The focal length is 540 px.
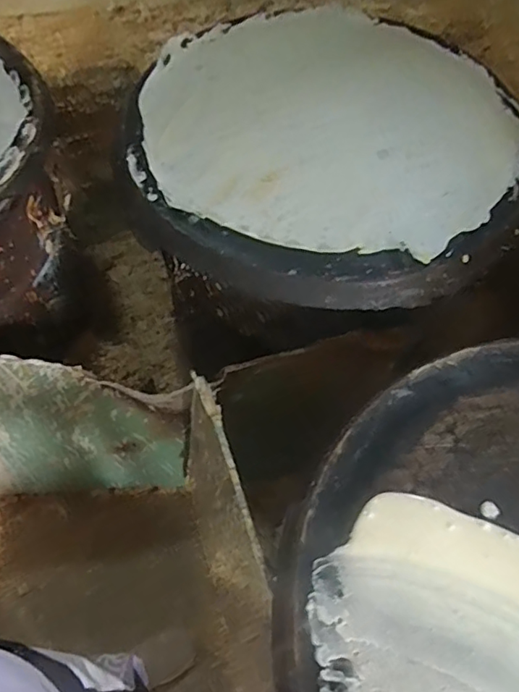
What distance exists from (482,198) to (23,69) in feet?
2.412

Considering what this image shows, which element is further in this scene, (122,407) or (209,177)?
(122,407)

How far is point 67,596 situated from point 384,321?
910 mm

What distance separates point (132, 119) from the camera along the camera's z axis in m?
0.844

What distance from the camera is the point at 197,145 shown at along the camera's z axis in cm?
78.7

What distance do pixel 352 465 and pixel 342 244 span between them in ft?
0.994

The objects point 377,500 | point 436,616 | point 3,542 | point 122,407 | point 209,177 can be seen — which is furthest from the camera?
point 3,542

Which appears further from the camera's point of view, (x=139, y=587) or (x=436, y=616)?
(x=139, y=587)

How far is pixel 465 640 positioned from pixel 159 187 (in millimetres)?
638

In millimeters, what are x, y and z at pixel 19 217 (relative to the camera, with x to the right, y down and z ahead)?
(-379, -201, 859)

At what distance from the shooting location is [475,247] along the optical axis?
719 mm

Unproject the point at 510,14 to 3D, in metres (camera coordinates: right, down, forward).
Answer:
(0.495, -0.652, 1.099)

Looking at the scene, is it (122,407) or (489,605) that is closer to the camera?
(489,605)

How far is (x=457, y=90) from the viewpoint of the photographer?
0.842m

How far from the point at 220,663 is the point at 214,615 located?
9.2 cm

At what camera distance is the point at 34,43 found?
1.129 meters

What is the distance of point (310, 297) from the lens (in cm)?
69.7

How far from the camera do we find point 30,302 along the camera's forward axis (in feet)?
3.120

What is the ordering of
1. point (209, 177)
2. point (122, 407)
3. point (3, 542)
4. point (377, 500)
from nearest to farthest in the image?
point (377, 500) < point (209, 177) < point (122, 407) < point (3, 542)

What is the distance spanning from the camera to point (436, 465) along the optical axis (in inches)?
22.04

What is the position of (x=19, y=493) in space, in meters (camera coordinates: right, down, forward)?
(-0.545, 0.335, 1.206)

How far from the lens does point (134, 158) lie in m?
0.785

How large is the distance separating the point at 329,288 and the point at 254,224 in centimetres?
13.3
